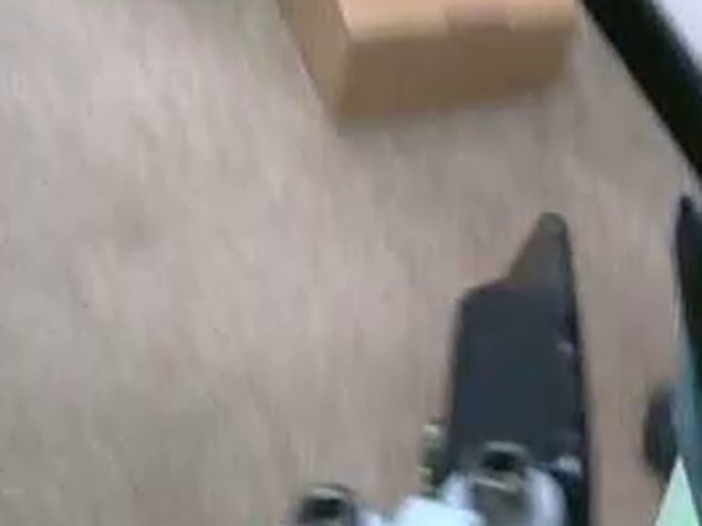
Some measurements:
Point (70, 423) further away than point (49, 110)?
no
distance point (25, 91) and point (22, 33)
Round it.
3 centimeters
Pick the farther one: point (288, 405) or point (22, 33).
point (22, 33)
